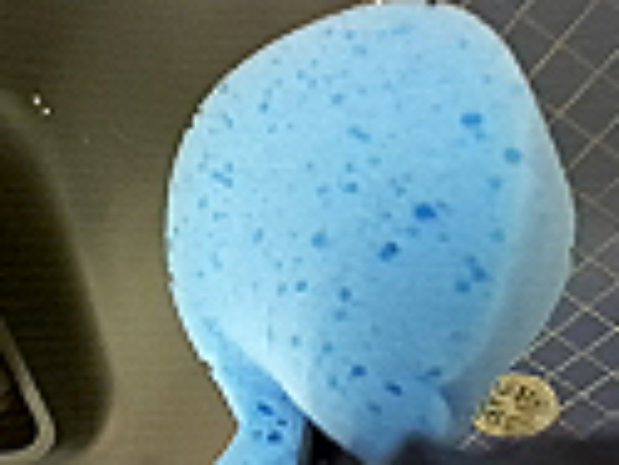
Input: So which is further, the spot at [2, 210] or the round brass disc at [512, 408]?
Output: the round brass disc at [512, 408]
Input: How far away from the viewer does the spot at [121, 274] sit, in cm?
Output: about 24.8 centimetres
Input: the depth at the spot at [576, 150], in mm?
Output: about 511 millimetres
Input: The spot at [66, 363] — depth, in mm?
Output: about 253 millimetres
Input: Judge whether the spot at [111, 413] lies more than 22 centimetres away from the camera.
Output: yes
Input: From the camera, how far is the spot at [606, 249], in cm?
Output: about 56.0 centimetres
